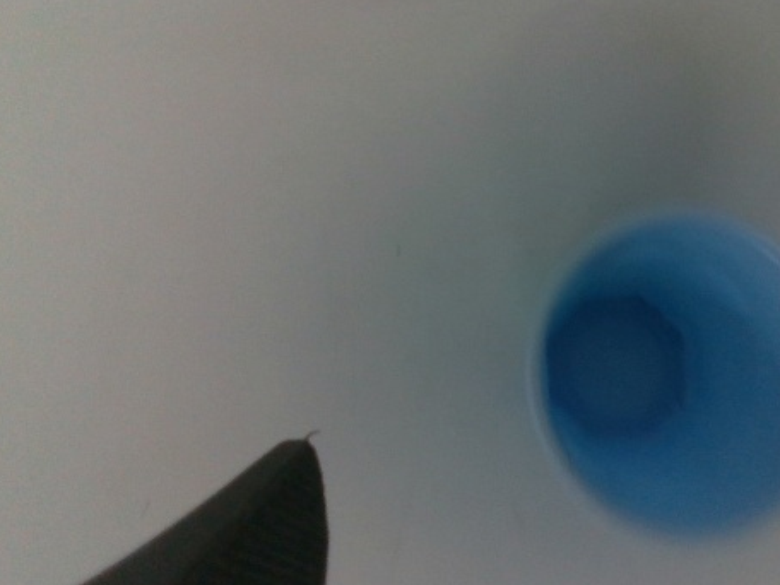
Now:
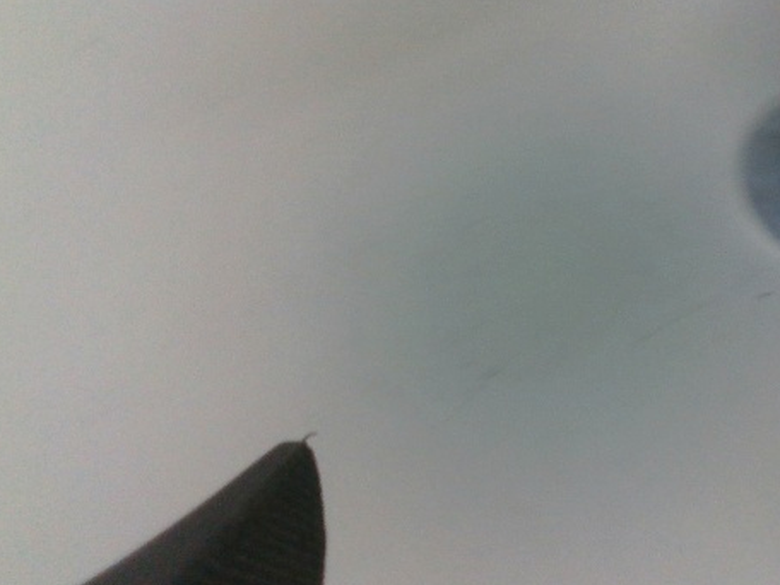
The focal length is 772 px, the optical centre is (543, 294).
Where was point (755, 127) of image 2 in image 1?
out of view
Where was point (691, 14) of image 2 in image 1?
out of view
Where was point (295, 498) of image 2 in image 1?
on the gripper
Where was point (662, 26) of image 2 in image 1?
out of view
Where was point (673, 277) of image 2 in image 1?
out of view
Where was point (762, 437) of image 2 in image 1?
out of view
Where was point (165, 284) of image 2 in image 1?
out of view
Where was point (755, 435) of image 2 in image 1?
out of view
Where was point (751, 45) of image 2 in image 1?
out of view
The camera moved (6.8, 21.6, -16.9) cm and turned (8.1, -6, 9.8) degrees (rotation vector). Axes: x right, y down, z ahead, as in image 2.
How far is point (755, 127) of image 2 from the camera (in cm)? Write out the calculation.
In image 1: out of view, so can't triangulate
Estimated depth ≈ 37.6 cm
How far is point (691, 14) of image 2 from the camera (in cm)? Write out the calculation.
In image 1: out of view, so can't triangulate
Estimated depth ≈ 39.3 cm
